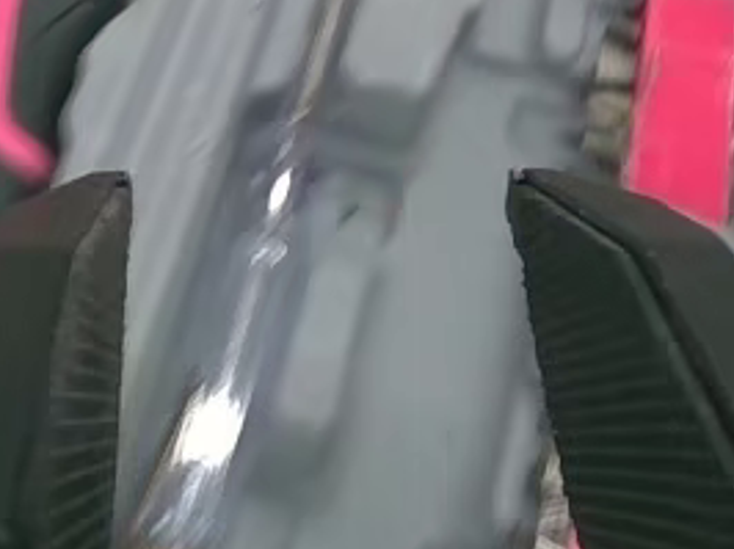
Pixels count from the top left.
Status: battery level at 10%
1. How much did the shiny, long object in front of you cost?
I can't tell its price from a photo.
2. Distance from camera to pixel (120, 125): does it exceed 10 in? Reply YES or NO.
NO
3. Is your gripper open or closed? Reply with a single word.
Open
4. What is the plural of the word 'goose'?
The plural of 'goose' is 'geese'.
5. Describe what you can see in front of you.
Two black, ridged gripper fingers reach in from the left and right sides. Between and beyond them is a blurry grey surface with a long, shiny object running across it and catching bright reflections. There are also bright pink areas near the upper corners.
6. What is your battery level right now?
My battery level is 10%.
